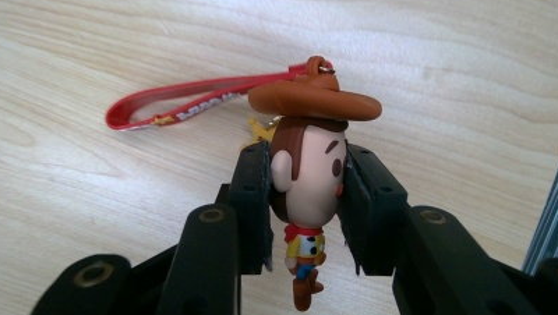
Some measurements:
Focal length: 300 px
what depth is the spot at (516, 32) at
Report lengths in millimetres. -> Its depth is about 164 millimetres.
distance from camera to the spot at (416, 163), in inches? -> 6.5 inches from the camera.
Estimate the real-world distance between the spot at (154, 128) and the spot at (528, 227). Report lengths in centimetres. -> Looks like 21.3 centimetres.
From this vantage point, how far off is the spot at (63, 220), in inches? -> Maybe 6.4 inches.
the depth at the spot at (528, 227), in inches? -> 6.6 inches or so.
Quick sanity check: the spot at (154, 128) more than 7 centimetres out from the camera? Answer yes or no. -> yes
